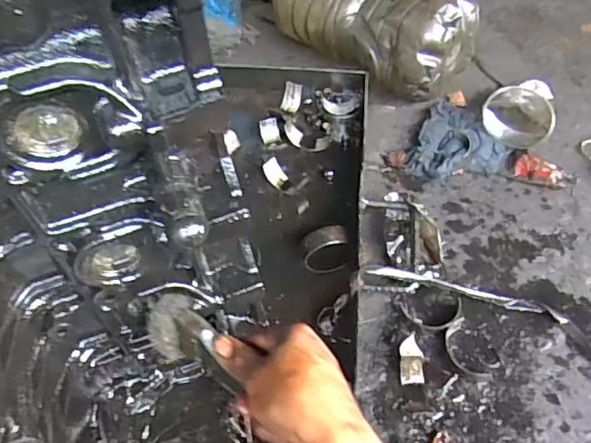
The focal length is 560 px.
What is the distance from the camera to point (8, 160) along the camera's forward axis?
1.020 feet

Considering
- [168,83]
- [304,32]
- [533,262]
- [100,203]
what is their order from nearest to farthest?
[168,83] → [100,203] → [533,262] → [304,32]

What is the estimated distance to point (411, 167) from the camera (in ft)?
2.645

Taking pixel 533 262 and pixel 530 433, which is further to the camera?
pixel 533 262

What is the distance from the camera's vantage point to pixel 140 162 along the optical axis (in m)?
0.372

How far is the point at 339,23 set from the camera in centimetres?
84.0

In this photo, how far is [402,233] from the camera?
71.8 cm

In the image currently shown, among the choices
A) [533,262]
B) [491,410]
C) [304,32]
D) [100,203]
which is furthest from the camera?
[304,32]

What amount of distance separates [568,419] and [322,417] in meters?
0.384

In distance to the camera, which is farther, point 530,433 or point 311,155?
point 311,155

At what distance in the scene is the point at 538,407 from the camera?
1.963 ft

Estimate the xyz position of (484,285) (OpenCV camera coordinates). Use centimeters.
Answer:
(23.6, 8.0, 69.4)

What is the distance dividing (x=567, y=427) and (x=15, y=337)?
0.537 m

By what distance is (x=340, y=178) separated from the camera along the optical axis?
796 mm

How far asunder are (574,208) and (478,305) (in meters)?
0.217

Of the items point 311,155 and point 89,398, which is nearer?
point 89,398

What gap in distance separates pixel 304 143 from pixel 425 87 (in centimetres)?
19.6

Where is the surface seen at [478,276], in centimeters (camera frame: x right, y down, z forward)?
(23.0, 7.0, 70.2)

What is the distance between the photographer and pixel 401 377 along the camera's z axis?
0.616 meters

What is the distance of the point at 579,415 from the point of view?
59.2 cm

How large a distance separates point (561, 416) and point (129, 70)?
0.556 metres

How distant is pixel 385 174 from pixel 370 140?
0.076m

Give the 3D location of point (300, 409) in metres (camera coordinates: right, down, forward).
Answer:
(0.003, 0.116, 0.342)
